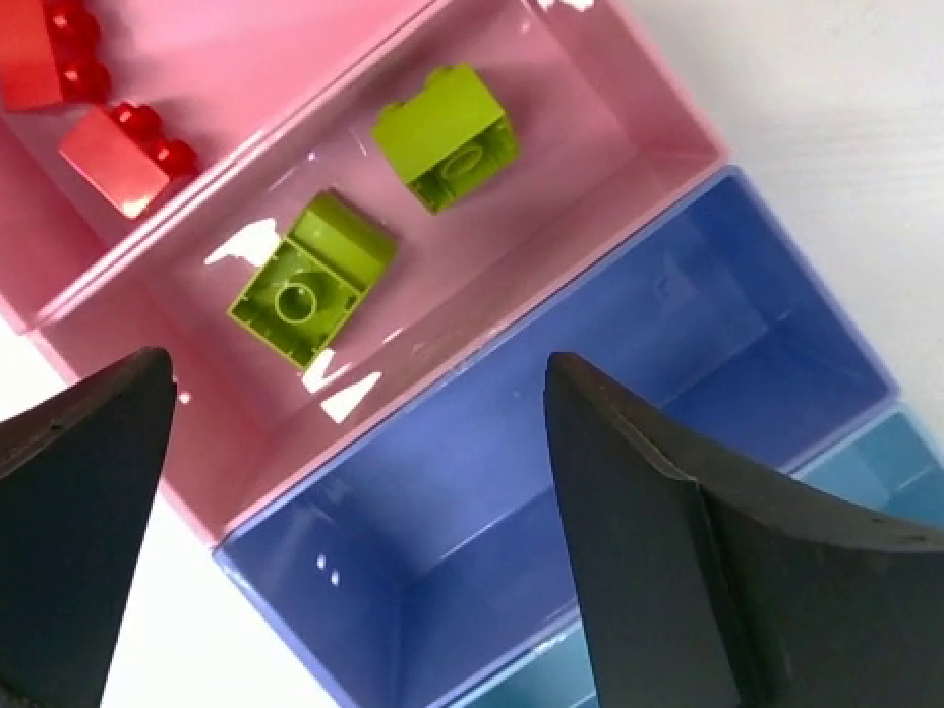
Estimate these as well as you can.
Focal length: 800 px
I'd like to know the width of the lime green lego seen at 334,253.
Roughly 3.0cm
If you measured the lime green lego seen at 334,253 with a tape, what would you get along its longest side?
Roughly 5.0cm
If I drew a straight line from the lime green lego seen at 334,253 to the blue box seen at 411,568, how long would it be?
Roughly 12.0cm
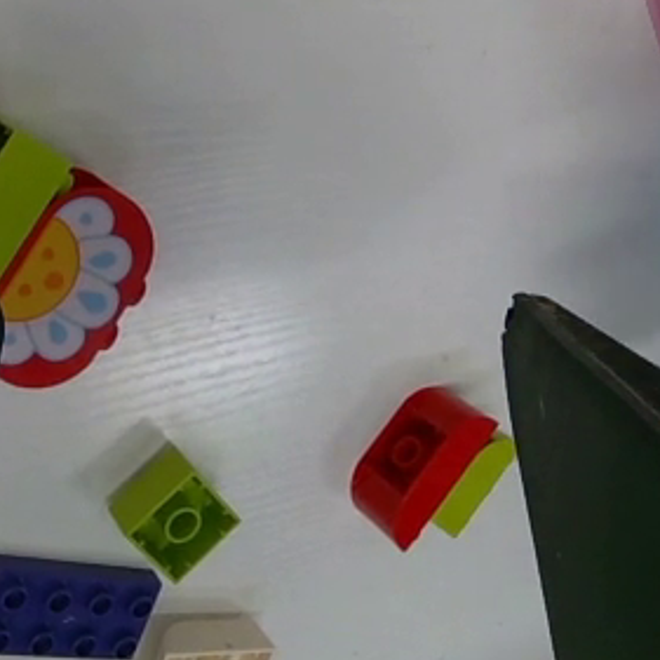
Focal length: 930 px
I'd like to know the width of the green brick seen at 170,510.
Roughly 3.8cm
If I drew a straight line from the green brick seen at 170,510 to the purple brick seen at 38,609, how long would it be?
Roughly 5.5cm
